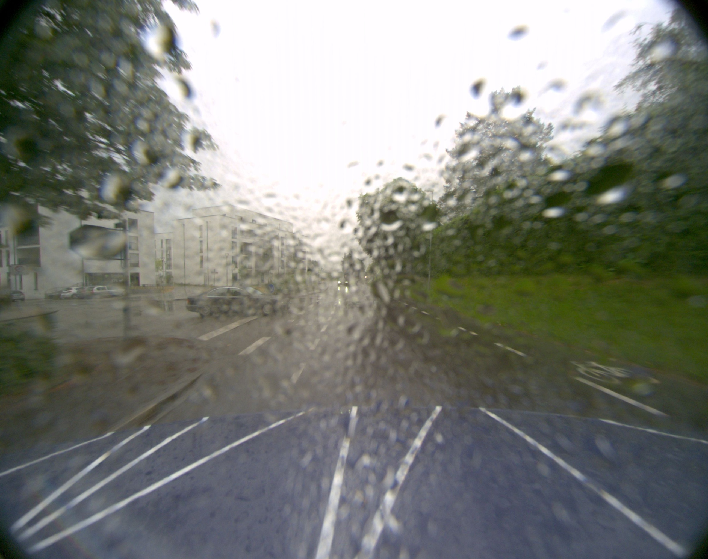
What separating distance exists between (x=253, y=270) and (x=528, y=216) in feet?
172

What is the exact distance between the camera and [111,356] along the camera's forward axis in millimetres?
5549

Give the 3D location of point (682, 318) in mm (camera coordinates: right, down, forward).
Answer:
(6702, 737, 5091)

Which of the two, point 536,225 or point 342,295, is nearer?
point 536,225

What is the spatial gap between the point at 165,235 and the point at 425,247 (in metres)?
74.0

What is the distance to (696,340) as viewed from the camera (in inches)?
172

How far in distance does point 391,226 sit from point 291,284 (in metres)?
13.3

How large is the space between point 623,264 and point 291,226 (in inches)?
2706

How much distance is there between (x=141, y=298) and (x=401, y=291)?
27596 millimetres

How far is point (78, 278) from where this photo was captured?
36.2m

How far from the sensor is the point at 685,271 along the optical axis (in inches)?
247

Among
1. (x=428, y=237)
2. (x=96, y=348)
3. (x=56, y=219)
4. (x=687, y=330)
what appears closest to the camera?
(x=56, y=219)

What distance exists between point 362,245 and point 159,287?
109 feet

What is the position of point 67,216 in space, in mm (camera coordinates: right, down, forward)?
(-5098, -1165, 4406)

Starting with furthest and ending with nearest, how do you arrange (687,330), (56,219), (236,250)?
1. (236,250)
2. (687,330)
3. (56,219)

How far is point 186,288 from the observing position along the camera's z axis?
50093 mm

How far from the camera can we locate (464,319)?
1006 centimetres

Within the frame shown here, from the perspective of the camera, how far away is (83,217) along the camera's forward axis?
14.0ft

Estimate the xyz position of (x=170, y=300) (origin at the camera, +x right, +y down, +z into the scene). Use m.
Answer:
(-17.21, 1.71, 23.08)

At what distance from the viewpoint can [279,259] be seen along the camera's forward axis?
2442 inches

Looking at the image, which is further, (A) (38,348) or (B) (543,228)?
(B) (543,228)

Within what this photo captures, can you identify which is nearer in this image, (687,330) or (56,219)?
(56,219)

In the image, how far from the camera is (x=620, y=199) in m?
7.13
